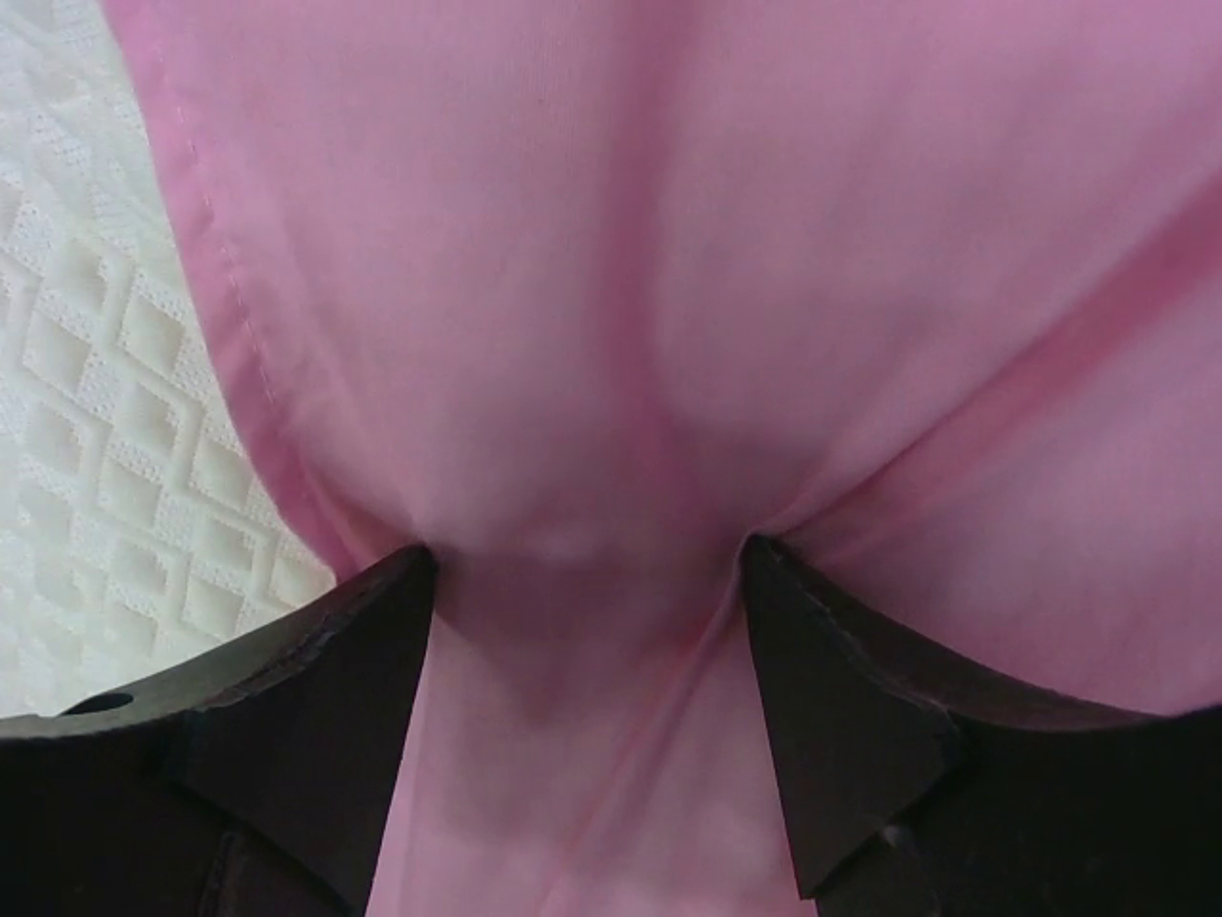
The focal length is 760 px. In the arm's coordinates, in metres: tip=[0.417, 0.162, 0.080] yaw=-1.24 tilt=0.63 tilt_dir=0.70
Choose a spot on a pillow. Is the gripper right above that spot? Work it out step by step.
Pillow: at (96, 440)
Going straight down, the gripper lands at: (588, 561)
Error right in the image ≈ -0.092 m
Error up in the image ≈ 0.025 m
Image right, in the arm's axes = (cos(yaw), sin(yaw)) = (cos(-1.24), sin(-1.24)) = (0.325, -0.946)
Image up, in the arm's axes = (-sin(yaw), cos(yaw)) = (0.946, 0.325)
Move = error right · image right + error up · image up = -0.092 · (0.325, -0.946) + 0.025 · (0.946, 0.325) = (-0.006, 0.095) m
Target = tip + move = (0.417, 0.162) + (-0.006, 0.095) = (0.411, 0.257) m
Distance to move = √((-0.006)² + 0.095²) = 0.095 m
Lined up (within 0.02 m)? 0.095 ≥ 0.02, so no
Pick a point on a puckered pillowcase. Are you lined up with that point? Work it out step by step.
Puckered pillowcase: at (726, 287)
Going straight down, the gripper lands at: (588, 561)
Error right in the image ≈ 0.025 m
Error up in the image ≈ 0.053 m
Image right, in the arm's axes = (cos(yaw), sin(yaw)) = (cos(-1.24), sin(-1.24)) = (0.325, -0.946)
Image up, in the arm's axes = (-sin(yaw), cos(yaw)) = (0.946, 0.325)
Move = error right · image right + error up · image up = 0.025 · (0.325, -0.946) + 0.053 · (0.946, 0.325) = (0.058, -0.006) m
Target = tip + move = (0.417, 0.162) + (0.058, -0.006) = (0.475, 0.156) m
Distance to move = √(0.058² + (-0.006)²) = 0.058 m
Lined up (within 0.02 m)? 0.058 ≥ 0.02, so no
